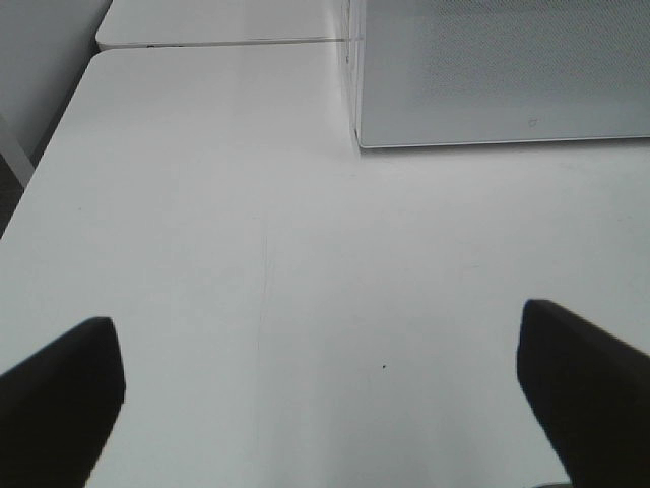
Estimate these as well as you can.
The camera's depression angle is 50 degrees.
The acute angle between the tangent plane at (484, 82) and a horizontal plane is 90 degrees.
